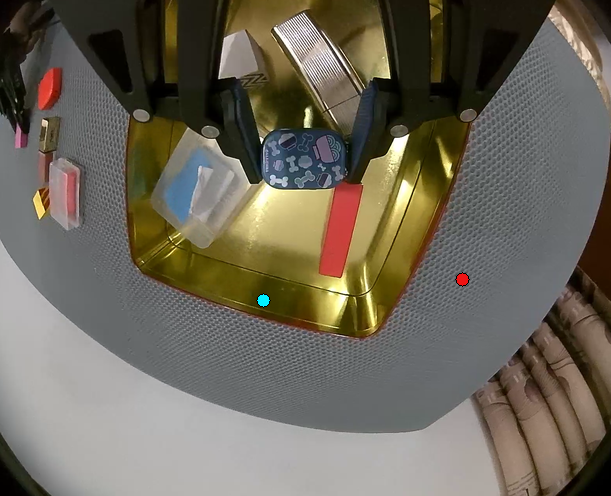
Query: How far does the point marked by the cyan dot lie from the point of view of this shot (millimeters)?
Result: About 182 millimetres.
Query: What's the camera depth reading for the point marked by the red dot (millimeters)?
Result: About 195 millimetres.
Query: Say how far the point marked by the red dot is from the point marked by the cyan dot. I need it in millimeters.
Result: About 182 millimetres.
